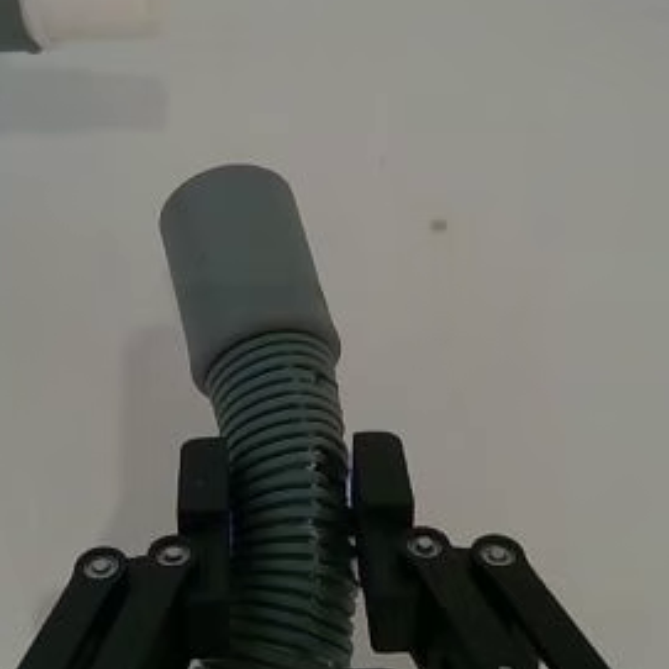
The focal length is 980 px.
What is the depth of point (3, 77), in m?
0.327
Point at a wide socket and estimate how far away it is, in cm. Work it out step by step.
Location: (243, 270)
Edge pixels: (173, 288), (309, 250)
Size in the image = sqrt((309 - 173)^2 + (288 - 250)^2) = 141 px
Real size ≈ 2.8 cm
Distance from the camera = focal length * real size / size in the image = 980 * 2.8 / 141 = 19.5 cm
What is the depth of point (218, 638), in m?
0.154
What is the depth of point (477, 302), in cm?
27.1
